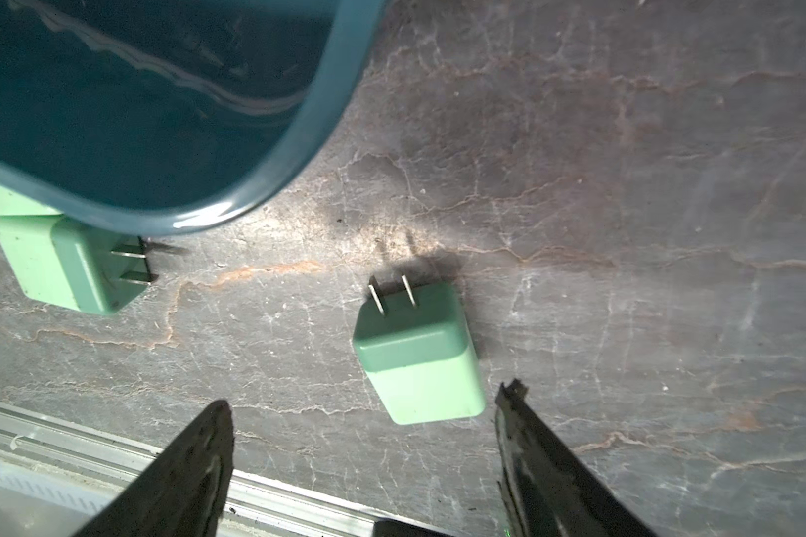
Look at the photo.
Query: To grab the lone plug, do I steer left or right?
Result: right
Query: If we only count the gripper's forward direction, how far is the lone plug from the fingertips? No need to be exact.
Result: approx. 29 millimetres
